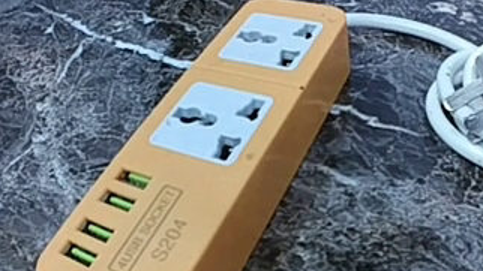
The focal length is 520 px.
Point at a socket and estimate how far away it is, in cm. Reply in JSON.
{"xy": [144, 262], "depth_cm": 14.2}
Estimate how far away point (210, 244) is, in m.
0.146
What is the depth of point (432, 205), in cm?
17.8
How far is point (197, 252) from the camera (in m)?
0.142
